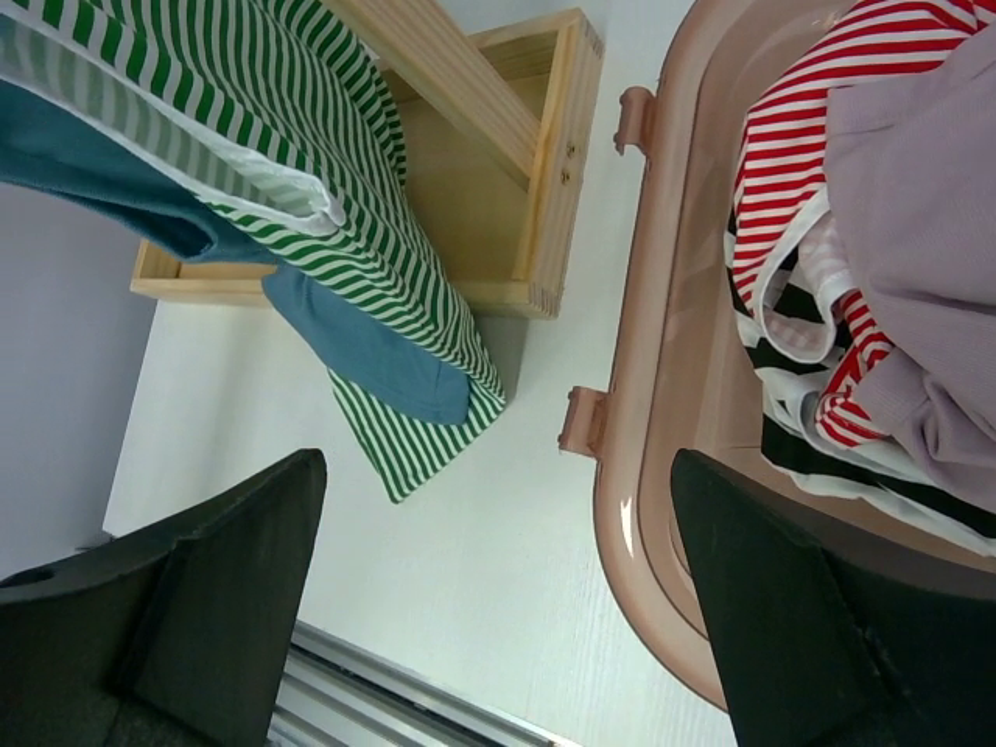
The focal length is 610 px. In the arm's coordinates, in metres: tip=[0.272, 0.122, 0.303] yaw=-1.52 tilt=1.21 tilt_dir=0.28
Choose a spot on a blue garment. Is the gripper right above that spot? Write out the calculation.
Blue garment: at (361, 349)
Going straight down, the gripper lands at: (737, 513)
Gap right in the picture: about -0.304 m
Gap up in the picture: about 0.157 m
Picture right, in the arm's axes = (cos(yaw), sin(yaw)) = (cos(-1.52), sin(-1.52)) = (0.051, -0.999)
Picture up, in the arm's axes = (-sin(yaw), cos(yaw)) = (0.999, 0.051)
Move = gap right * picture right + gap up * picture up = -0.304 * (0.051, -0.999) + 0.157 * (0.999, 0.051) = (0.141, 0.312) m
Target = tip + move = (0.272, 0.122) + (0.141, 0.312) = (0.413, 0.434) m
Length of the move = sqrt(0.141^2 + 0.312^2) = 0.342 m
Lined up (within 0.02 m)? 0.342 >= 0.02, so no
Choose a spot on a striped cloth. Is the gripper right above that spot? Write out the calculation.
Striped cloth: at (257, 101)
Going straight down, the gripper lands at: (737, 513)
Gap right in the picture: about -0.138 m
Gap up in the picture: about 0.178 m
Picture right, in the arm's axes = (cos(yaw), sin(yaw)) = (cos(-1.52), sin(-1.52)) = (0.051, -0.999)
Picture up, in the arm's axes = (-sin(yaw), cos(yaw)) = (0.999, 0.051)
Move = gap right * picture right + gap up * picture up = -0.138 * (0.051, -0.999) + 0.178 * (0.999, 0.051) = (0.171, 0.147) m
Target = tip + move = (0.272, 0.122) + (0.171, 0.147) = (0.443, 0.269) m
Length of the move = sqrt(0.171^2 + 0.147^2) = 0.225 m
Lined up (within 0.02 m)? 0.225 >= 0.02, so no
